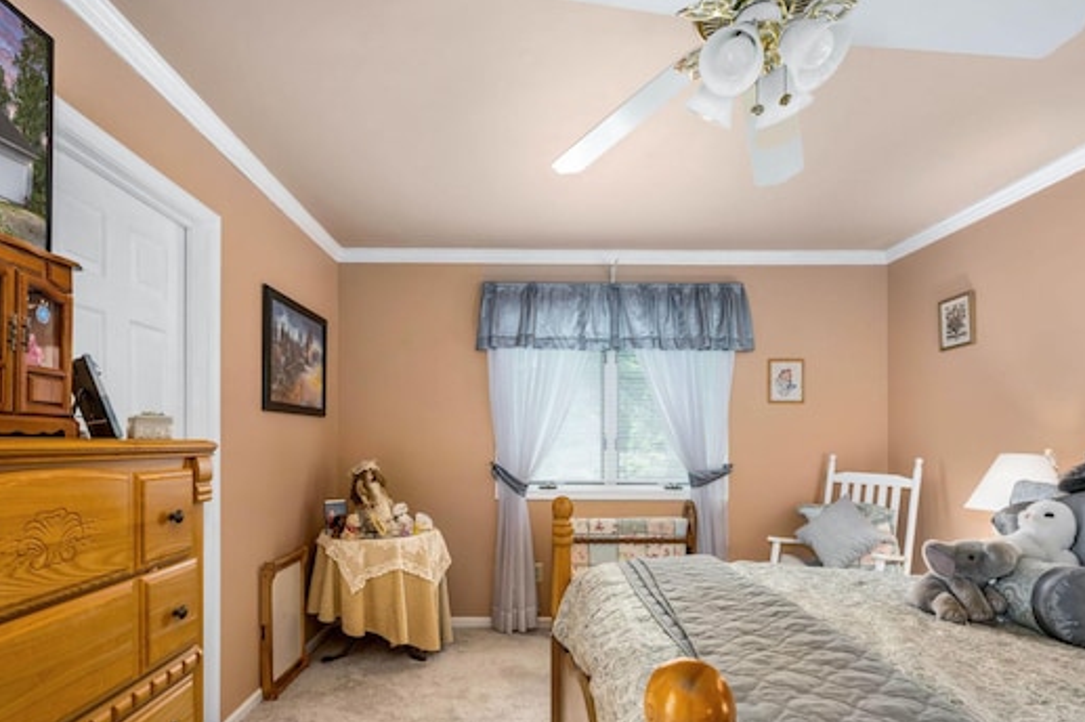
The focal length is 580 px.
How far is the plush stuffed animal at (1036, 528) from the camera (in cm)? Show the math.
Opposite edges: (1002, 536), (1076, 536)
True span ≈ 22.5 cm
Span in the image = 1076 - 1002 = 74 px
Depth = focal length · true span / span in the image = 580 · 22.5 / 74 = 176.4 cm
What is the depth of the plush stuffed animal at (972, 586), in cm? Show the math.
Opposite edges: (922, 557), (1019, 557)
True span ≈ 28.0 cm
Span in the image = 1019 - 922 = 97 px
Depth = focal length · true span / span in the image = 580 · 28.0 / 97 = 167.4 cm
